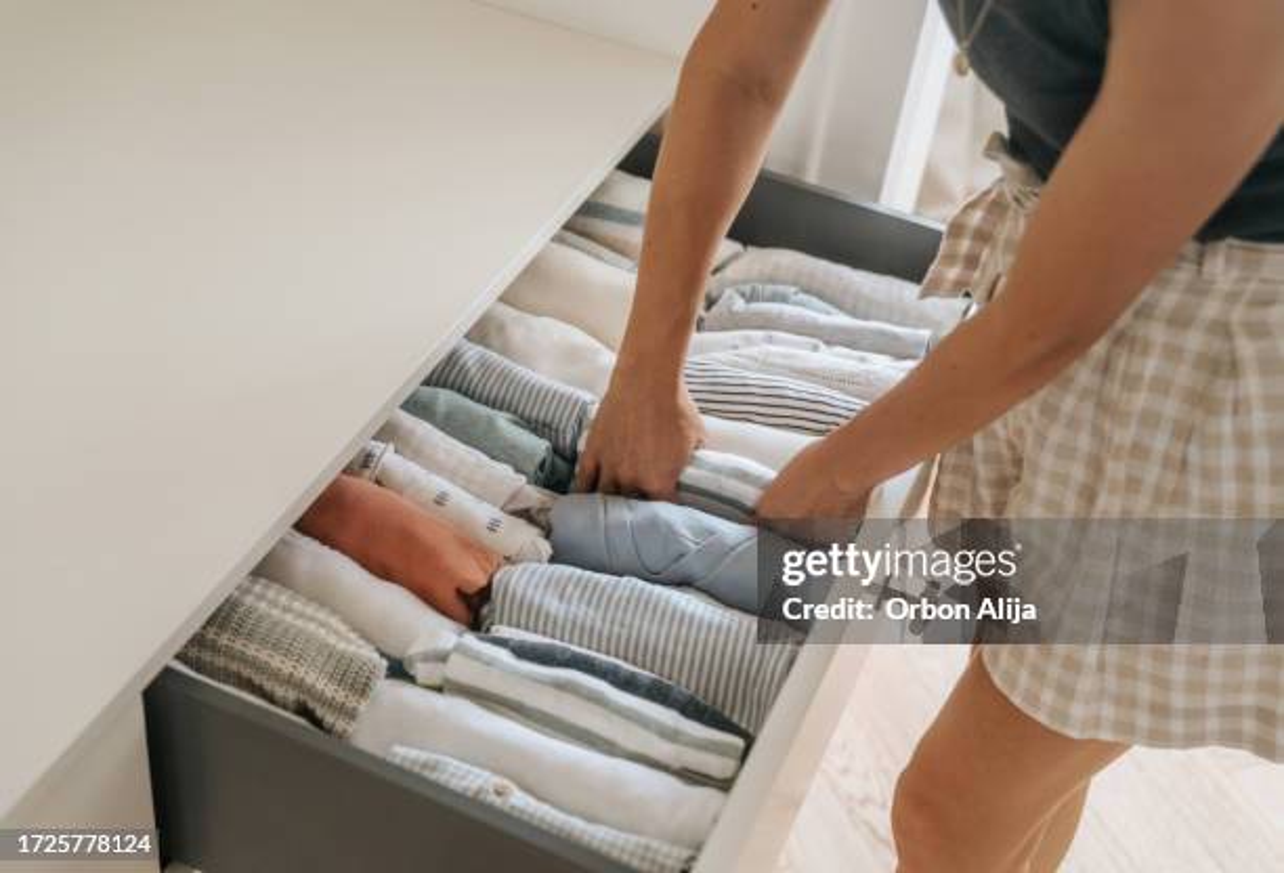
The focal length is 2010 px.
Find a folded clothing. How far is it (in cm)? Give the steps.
Position in the image: (540, 764)
Edges: (368, 706), (712, 823)
Apparent span = √((712 − 368)² + (823 − 706)²) = 363 px
Real span ≈ 22.7 cm
Depth = focal length × real span / apparent span = 2010 × 22.7 / 363 = 125.7 cm
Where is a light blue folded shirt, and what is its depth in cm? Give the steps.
Position in the image: (659, 544)
Edges: (552, 519), (756, 569)
Apparent span = √((756 − 552)² + (569 − 519)²) = 210 px
Real span ≈ 14.6 cm
Depth = focal length × real span / apparent span = 2010 × 14.6 / 210 = 139.7 cm
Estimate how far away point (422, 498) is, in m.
1.426
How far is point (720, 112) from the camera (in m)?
1.364
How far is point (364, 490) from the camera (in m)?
1.396
